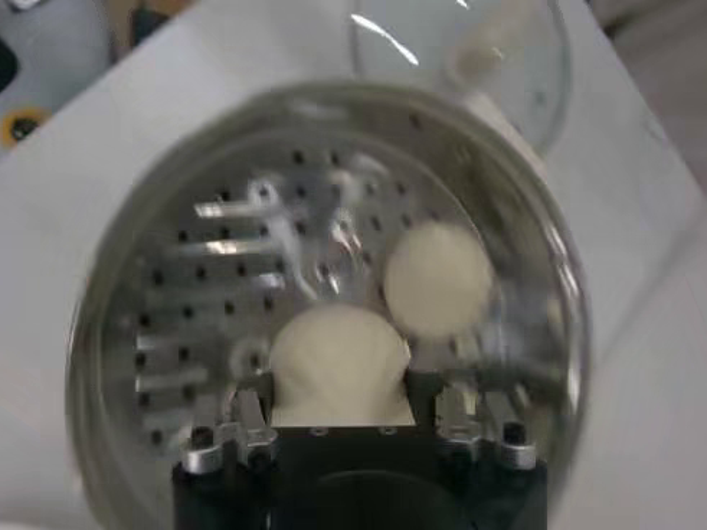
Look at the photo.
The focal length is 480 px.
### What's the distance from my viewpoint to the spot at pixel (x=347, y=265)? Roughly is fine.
32 cm.

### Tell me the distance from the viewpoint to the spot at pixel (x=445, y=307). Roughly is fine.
31 cm.

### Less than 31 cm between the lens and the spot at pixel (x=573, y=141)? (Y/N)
N.

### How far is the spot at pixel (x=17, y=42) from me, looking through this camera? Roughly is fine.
79 cm.

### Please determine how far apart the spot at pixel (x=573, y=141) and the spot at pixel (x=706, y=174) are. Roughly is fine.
26 cm.

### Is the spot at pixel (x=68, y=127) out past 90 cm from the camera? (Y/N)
N.

